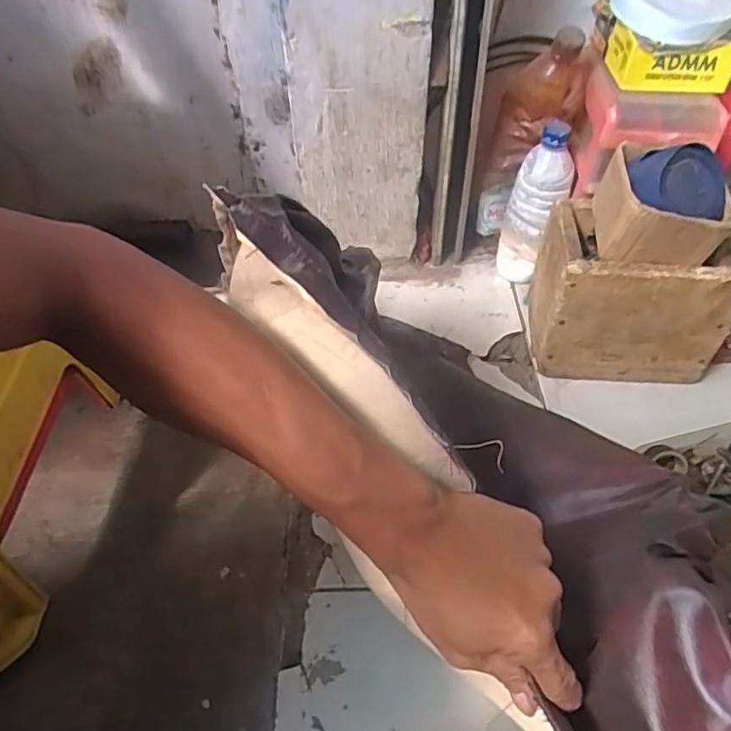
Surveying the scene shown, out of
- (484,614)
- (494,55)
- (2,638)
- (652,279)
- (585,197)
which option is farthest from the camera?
(494,55)

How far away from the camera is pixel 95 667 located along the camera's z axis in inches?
20.75

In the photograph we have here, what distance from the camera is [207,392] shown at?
0.319 metres

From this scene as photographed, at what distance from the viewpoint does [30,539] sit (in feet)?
1.987

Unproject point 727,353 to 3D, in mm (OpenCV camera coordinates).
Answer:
(458, -15, 740)

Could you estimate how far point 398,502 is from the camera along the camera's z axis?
334mm

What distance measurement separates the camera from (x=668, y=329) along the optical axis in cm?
66.3

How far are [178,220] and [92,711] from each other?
0.669m

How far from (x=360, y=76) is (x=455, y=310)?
31.4 cm

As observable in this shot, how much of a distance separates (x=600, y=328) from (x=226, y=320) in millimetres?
483

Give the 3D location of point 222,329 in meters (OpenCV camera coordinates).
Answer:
(-0.079, -0.020, 0.330)

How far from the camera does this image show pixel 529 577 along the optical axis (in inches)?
12.81

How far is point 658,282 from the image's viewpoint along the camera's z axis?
61.8 centimetres

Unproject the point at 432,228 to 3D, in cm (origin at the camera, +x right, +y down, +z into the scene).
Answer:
(9.6, -19.7, 85.6)

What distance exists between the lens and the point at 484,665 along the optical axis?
1.123ft

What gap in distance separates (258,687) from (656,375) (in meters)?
0.563

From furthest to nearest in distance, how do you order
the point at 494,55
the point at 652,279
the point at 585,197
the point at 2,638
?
1. the point at 494,55
2. the point at 585,197
3. the point at 652,279
4. the point at 2,638

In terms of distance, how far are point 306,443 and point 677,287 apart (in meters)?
0.481

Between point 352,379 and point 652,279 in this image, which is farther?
point 652,279

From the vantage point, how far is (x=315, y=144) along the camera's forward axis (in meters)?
0.716

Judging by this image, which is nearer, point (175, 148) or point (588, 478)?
point (588, 478)

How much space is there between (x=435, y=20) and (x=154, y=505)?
59.6 cm

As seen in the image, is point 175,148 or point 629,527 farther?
point 175,148
